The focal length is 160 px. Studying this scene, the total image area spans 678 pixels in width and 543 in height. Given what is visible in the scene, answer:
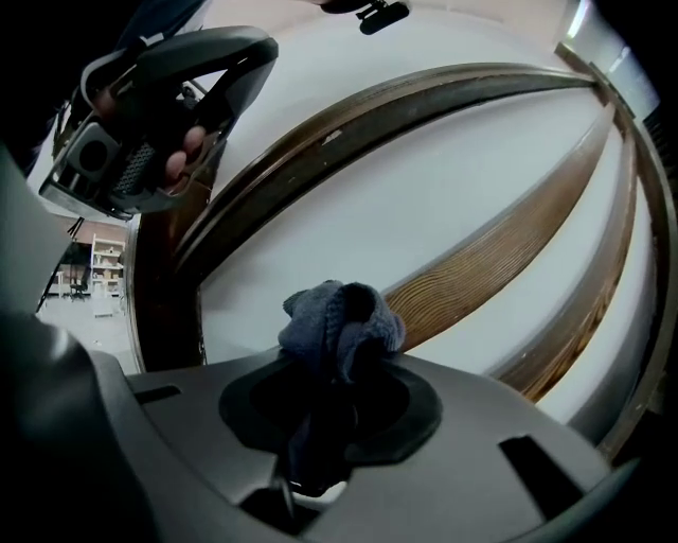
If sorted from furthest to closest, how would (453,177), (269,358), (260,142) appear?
1. (260,142)
2. (453,177)
3. (269,358)

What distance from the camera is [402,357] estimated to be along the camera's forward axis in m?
0.078

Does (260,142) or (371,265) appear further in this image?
(260,142)

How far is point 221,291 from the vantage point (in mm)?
266

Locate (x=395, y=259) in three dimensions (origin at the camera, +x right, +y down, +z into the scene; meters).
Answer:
(0.062, -0.011, 0.171)

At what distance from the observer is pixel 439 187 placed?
0.157 meters

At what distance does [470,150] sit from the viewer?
0.145 meters

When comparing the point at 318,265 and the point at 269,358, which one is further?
the point at 318,265

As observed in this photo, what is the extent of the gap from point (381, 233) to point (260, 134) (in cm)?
34.9

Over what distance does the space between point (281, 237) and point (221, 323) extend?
21.7 centimetres

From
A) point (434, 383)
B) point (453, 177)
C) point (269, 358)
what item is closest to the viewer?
point (434, 383)

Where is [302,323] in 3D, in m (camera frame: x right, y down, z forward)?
(-0.022, 0.032, 0.090)

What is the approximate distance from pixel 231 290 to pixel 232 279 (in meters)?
0.020

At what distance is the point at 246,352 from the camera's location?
0.794 ft

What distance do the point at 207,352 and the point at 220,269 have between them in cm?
21.0

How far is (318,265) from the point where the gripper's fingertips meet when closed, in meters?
0.113

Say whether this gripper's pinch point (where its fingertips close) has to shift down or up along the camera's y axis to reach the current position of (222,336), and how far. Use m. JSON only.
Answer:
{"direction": "down", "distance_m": 0.082}

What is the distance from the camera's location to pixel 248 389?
0.159ft

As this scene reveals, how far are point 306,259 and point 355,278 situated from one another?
70 mm

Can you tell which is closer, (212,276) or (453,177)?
(453,177)

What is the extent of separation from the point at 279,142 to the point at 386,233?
0.153m

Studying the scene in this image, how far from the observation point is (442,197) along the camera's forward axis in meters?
0.157

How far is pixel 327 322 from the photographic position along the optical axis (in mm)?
84

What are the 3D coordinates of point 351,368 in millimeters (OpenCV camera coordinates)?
(7, 56, 82)

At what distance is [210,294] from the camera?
28.0cm

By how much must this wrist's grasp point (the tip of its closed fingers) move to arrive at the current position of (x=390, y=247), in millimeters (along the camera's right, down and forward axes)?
(64, -77, 67)

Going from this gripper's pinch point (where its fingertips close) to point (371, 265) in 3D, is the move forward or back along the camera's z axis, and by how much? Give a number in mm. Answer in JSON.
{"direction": "forward", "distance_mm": 73}
